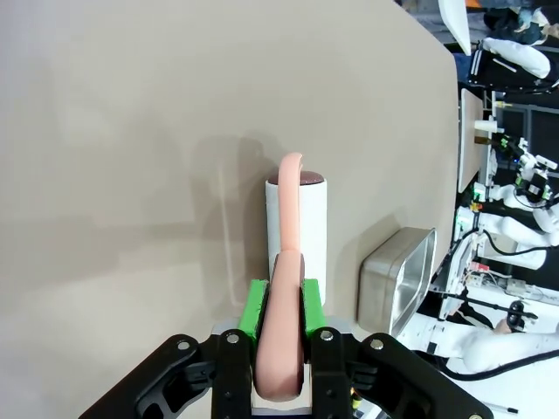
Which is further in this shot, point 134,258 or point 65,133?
point 134,258

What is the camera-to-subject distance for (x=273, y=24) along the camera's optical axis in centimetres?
21.3

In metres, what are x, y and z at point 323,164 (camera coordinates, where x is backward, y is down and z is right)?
(-0.291, -0.046, 0.042)

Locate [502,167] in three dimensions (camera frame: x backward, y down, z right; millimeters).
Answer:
(-3554, -643, 3069)

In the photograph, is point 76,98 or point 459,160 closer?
point 76,98

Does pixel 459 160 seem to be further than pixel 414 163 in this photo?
Yes

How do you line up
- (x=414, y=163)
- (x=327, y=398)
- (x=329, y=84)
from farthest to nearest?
(x=414, y=163) → (x=329, y=84) → (x=327, y=398)

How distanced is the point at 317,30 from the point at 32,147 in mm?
245

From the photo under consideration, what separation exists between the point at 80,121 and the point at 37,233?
0.058 m

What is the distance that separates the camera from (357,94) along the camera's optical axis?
321mm

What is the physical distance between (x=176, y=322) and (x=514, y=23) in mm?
3154

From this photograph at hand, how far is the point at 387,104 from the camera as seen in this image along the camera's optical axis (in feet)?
1.251

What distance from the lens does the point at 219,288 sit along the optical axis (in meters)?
0.218

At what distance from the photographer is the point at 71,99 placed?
4.88 inches

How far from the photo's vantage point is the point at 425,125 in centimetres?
52.8

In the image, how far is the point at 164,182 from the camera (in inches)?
6.84

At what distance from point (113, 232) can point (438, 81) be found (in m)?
0.678

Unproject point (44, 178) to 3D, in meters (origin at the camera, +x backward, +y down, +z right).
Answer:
(-0.121, -0.017, -0.110)

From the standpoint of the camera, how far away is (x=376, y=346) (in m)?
0.098

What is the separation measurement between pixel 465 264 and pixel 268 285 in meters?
2.580

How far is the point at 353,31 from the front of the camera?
0.973ft

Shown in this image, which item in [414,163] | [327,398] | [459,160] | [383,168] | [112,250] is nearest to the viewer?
[327,398]

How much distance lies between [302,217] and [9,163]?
0.169 metres
